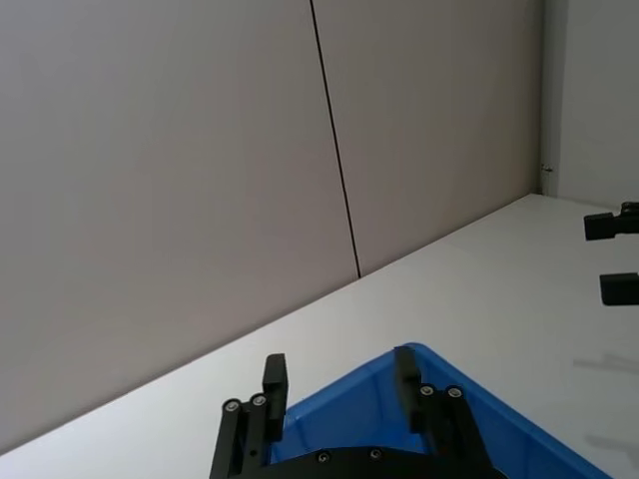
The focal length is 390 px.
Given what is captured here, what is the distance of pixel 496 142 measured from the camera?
2.264 feet

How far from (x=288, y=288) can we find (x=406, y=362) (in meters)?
0.376

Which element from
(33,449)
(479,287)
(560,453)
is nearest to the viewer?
(560,453)

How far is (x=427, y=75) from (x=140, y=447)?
58.3 centimetres

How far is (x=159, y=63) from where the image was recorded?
38.8 cm

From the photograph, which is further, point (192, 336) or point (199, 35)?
point (192, 336)

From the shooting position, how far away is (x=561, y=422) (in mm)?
325

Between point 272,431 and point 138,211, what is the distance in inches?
12.95

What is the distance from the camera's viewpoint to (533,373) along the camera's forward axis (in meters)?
0.377

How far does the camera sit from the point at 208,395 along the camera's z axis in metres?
0.427

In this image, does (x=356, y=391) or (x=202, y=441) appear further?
(x=202, y=441)

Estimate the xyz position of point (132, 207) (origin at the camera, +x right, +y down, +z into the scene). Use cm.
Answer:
(-19.6, -2.7, 40.6)

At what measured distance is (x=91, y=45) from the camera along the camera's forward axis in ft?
1.169

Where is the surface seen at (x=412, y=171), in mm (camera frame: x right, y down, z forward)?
(141, -96, 605)

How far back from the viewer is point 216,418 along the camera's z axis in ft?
1.293

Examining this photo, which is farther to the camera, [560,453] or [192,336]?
[192,336]

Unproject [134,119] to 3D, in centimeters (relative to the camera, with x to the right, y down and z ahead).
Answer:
(-18.6, -11.4, 38.9)

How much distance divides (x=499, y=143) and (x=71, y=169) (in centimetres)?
65.1

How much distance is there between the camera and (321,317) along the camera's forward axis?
0.525m

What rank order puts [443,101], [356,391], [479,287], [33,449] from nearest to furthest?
[356,391] → [33,449] → [479,287] → [443,101]

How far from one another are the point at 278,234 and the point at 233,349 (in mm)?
156

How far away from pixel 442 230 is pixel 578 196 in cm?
26.2

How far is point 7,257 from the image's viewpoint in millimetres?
360
